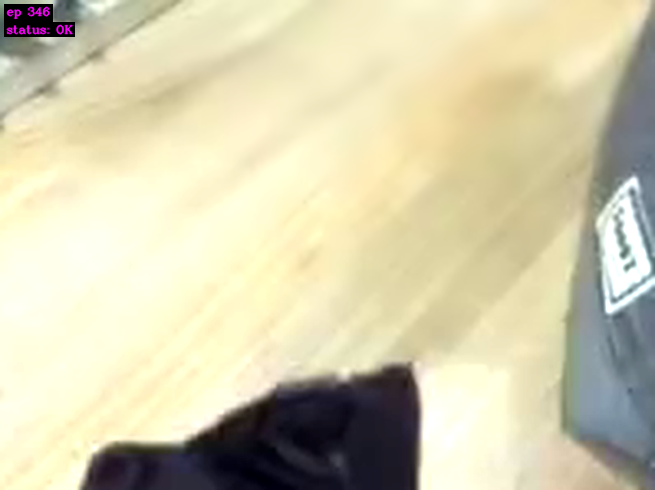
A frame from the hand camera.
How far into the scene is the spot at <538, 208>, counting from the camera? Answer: 40 centimetres
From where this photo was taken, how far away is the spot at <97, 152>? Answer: 40 centimetres
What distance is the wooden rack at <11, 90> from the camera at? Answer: 41 centimetres
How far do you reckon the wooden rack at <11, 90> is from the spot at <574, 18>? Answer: 21 centimetres
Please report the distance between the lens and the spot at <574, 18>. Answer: 47 centimetres
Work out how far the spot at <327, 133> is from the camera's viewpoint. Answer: 42 centimetres
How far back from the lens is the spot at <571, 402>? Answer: 33 centimetres
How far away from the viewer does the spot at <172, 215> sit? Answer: 39 centimetres
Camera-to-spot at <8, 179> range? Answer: 39 centimetres
